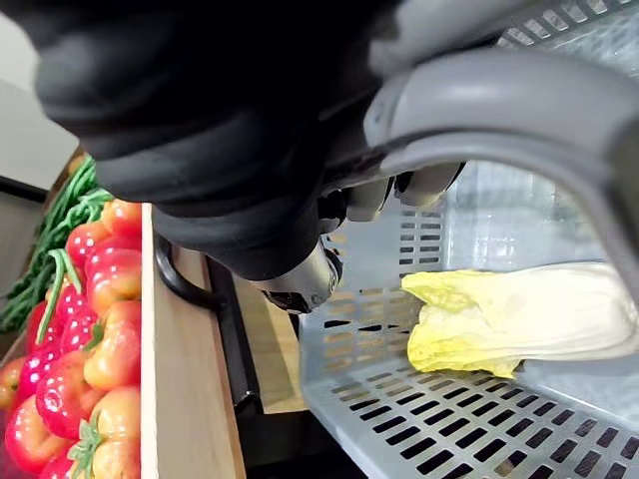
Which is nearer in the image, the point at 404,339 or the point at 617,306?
the point at 617,306

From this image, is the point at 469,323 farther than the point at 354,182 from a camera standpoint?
Yes

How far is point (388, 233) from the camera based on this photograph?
0.299m

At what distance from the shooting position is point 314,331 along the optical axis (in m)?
0.263

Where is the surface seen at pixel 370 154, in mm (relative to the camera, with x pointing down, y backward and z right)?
(-23, -72, 14)

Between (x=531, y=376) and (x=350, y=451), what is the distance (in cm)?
17.7

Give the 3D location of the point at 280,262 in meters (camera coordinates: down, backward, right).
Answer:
(0.003, -0.083, -0.009)

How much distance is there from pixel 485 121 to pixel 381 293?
0.843 feet

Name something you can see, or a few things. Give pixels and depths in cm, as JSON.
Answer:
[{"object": "basket handle", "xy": [499, 129], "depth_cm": 5.3}, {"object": "pale yellow leafy vegetable", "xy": [520, 320], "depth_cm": 25.0}]

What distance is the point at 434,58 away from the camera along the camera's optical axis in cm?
5.8

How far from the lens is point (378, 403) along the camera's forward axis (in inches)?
9.89

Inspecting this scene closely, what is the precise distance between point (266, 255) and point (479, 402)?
25.4cm

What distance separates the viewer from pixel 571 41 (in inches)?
8.72

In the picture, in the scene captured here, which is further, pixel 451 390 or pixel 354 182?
pixel 451 390

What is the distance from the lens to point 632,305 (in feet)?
0.626

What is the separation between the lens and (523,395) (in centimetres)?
24.9

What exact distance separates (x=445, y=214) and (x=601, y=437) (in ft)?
0.720

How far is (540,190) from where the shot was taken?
0.847 feet
